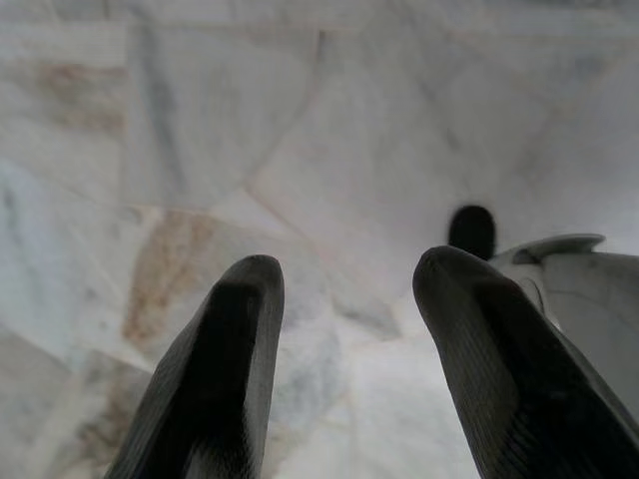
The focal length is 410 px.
- measured depth of point <91, 151>: 81.7 cm
- lens-to-pale marble floor at <201, 150> distance: 72.7 cm
- more remote of point <98, 54> and point <338, 79>: Point <98, 54>
- camera-to-point <75, 171> distance: 82.5 cm
- point <108, 65> camera distance: 81.8 cm
- greater camera distance (point <241, 324>, point <96, 286>): Point <96, 286>
